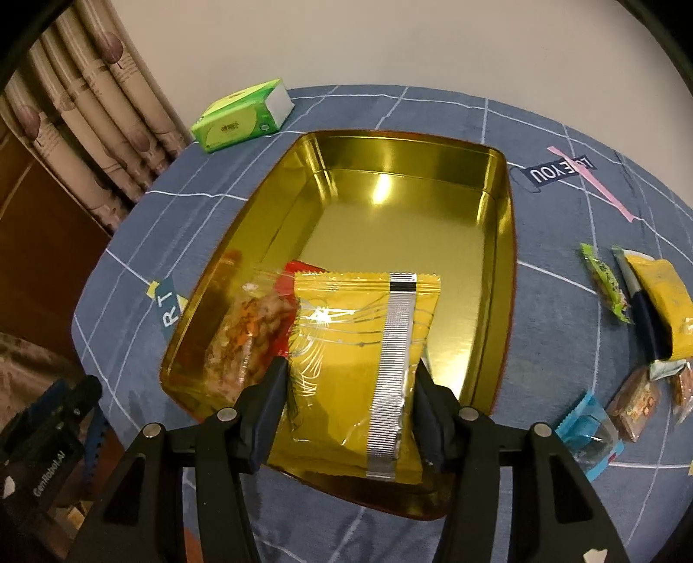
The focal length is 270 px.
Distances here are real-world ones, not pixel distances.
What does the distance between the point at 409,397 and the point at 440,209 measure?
15.7 cm

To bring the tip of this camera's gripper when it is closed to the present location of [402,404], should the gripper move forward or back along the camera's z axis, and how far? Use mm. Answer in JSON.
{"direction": "back", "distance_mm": 33}

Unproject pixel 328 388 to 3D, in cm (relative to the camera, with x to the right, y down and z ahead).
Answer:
(-0.7, 3.8, 10.3)

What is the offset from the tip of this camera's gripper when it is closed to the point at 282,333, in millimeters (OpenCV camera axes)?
(-38, -14, 25)

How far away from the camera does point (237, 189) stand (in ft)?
0.875

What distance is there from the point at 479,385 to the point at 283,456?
0.108 m

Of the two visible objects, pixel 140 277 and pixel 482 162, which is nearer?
pixel 482 162

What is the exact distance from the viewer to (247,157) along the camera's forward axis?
0.298 m

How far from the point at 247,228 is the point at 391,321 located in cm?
13.0

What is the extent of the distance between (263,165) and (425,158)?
18.6cm

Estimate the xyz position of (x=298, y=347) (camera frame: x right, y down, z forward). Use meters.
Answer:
(-0.020, 0.023, 0.113)

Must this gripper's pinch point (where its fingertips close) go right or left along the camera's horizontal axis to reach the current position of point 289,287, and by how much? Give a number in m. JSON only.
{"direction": "left", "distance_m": 0.036}

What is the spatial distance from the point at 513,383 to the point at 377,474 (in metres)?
0.102

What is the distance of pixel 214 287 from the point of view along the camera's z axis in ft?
0.537

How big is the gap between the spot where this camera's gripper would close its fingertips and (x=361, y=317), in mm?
30

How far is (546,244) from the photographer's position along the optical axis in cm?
16.7

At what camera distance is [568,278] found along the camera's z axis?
15.1 centimetres

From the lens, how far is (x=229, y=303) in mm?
179

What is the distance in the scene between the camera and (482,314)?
0.156 meters

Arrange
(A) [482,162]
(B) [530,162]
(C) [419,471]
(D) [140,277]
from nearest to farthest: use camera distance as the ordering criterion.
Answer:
(C) [419,471]
(A) [482,162]
(B) [530,162]
(D) [140,277]

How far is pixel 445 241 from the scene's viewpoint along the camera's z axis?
185 millimetres

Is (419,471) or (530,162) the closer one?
(419,471)

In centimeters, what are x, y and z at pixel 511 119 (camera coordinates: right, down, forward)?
(22.0, -23.2, 24.6)

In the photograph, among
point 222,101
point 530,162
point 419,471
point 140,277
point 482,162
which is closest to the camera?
point 419,471

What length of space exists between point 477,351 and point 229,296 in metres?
0.170

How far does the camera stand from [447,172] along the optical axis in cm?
19.8
